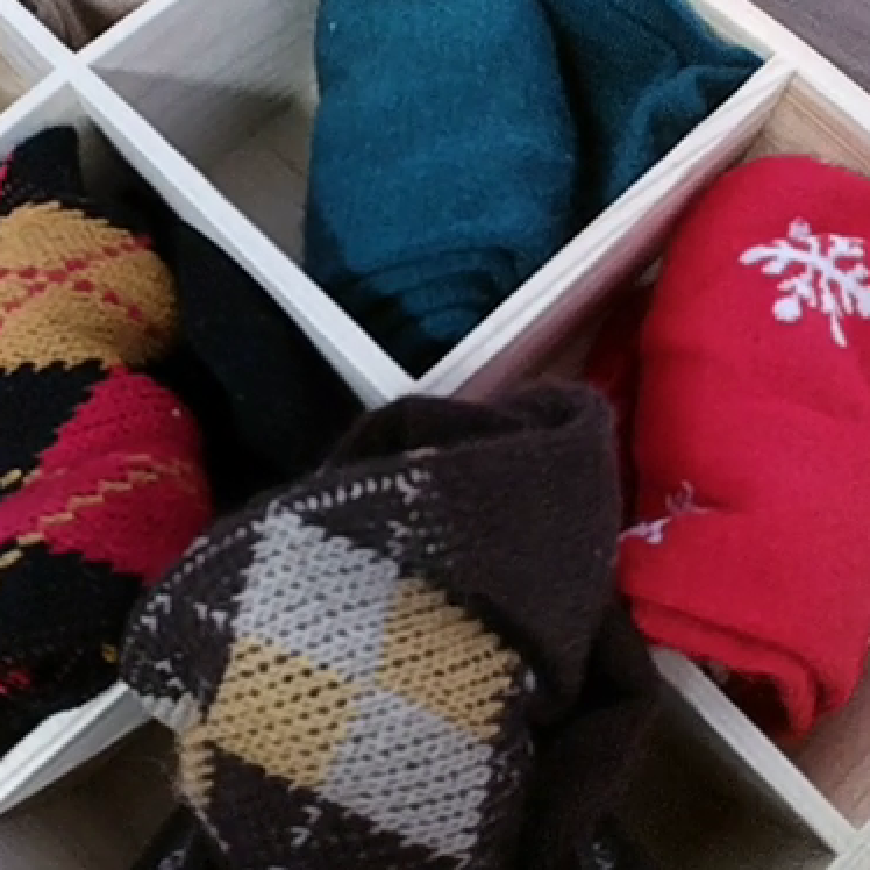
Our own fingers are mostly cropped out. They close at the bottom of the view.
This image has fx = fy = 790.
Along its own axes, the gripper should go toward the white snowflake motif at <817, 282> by 6.0 centimetres to the right and 6.3 centimetres up.
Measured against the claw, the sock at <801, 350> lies right.
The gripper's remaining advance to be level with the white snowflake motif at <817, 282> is 3.4 centimetres.
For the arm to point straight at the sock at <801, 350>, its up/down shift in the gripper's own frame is 5.5 centimetres up.
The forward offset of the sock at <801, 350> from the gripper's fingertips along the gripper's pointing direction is 2.8 centimetres.
